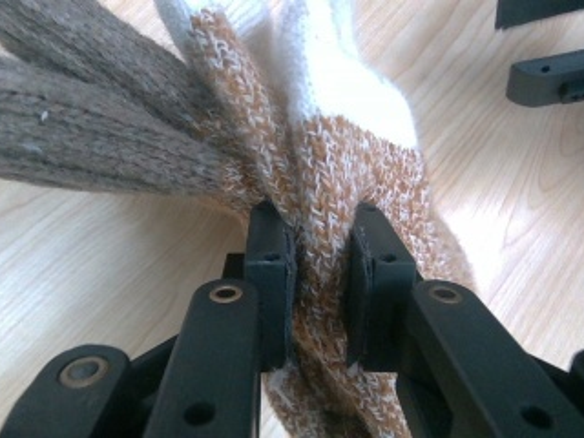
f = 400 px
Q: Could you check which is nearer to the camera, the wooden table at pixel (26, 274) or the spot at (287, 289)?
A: spot at (287, 289)
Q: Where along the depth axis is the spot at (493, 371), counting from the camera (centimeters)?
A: 5.5
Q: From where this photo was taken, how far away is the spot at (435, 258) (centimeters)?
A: 12.5
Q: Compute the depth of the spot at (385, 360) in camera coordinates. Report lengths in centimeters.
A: 8.3
